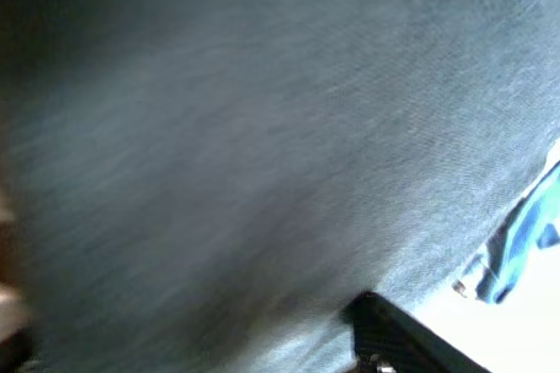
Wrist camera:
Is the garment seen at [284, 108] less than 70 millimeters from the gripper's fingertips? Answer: yep
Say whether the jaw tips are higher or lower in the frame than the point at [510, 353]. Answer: higher
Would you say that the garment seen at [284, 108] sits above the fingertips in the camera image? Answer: yep
